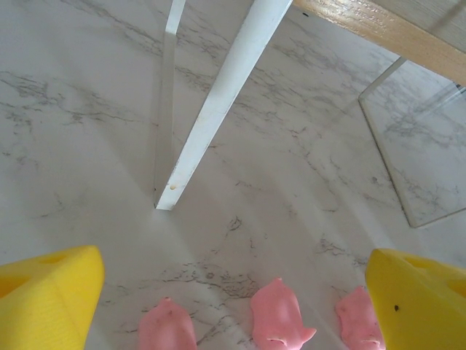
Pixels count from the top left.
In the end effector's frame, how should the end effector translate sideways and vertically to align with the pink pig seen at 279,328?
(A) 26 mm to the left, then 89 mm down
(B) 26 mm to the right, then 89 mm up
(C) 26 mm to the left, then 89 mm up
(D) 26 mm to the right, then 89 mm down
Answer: (D)
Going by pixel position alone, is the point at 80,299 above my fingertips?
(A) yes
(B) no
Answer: (B)
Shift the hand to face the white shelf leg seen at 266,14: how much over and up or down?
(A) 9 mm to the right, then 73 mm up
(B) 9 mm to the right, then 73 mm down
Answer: (A)
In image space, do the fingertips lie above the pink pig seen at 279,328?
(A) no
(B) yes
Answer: (B)
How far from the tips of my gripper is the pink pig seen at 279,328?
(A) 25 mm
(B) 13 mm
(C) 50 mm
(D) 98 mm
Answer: (D)
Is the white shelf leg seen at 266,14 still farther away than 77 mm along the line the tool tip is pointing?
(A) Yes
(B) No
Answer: (B)
